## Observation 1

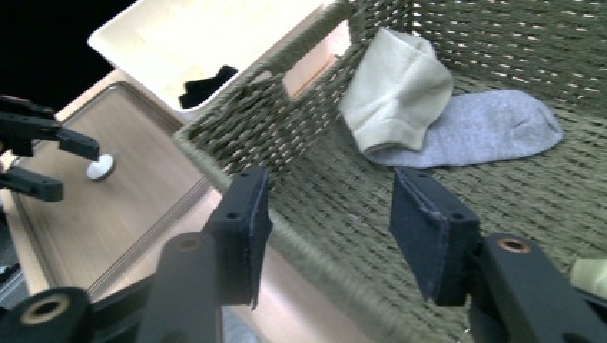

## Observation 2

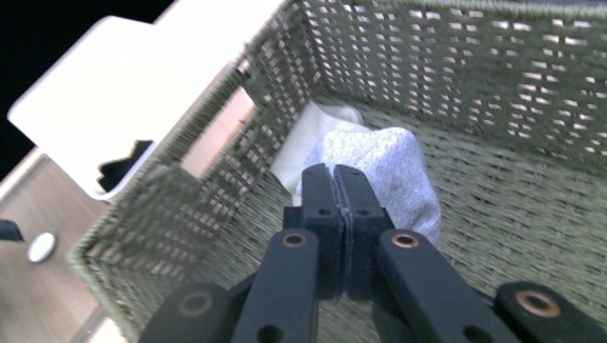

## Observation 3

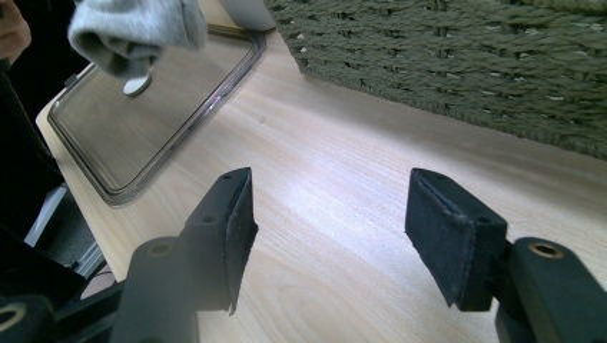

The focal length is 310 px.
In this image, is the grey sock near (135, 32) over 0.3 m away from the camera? No
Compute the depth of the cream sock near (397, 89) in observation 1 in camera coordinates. 0.247 m
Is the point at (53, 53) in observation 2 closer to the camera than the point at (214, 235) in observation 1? No
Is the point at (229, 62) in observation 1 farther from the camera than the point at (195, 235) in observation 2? Yes
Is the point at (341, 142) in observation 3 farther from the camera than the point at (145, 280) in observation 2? No
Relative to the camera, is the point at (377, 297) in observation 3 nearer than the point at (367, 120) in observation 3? Yes
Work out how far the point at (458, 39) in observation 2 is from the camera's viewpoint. 0.206 m
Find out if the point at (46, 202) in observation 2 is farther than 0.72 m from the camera No
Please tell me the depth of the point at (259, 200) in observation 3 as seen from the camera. 0.195 m
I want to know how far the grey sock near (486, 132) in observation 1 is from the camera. 0.258 m
